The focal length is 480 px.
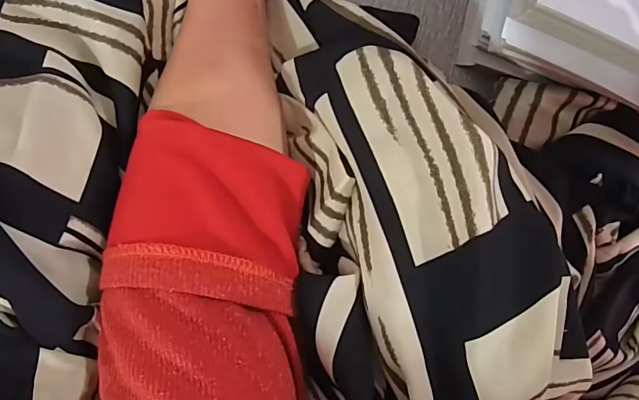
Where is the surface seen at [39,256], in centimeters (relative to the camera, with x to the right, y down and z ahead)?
(-13.0, 2.4, 19.5)

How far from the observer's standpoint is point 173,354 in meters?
0.18

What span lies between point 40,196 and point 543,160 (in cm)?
28.5

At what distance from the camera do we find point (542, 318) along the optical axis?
19.1 centimetres

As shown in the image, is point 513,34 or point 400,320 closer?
point 400,320

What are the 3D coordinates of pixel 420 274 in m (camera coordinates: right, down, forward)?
(0.045, 0.033, 0.211)

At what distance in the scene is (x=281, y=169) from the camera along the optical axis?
237 mm

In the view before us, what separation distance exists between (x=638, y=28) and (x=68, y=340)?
1.083ft

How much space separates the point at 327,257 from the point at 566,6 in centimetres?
18.0

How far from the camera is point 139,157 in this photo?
0.740ft

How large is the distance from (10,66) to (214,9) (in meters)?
0.12

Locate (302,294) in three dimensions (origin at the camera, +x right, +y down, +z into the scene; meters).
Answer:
(-0.009, 0.048, 0.243)

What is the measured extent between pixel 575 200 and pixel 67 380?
0.950 feet

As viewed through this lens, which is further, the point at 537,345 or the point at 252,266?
the point at 252,266

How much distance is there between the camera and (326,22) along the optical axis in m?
0.28

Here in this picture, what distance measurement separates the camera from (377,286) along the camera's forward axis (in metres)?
0.21

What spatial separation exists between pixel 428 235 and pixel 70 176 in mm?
173

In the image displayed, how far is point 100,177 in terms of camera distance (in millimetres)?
227

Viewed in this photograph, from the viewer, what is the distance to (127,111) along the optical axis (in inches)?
9.80

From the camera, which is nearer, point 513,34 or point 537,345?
point 537,345

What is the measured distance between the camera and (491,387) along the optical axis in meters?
0.19
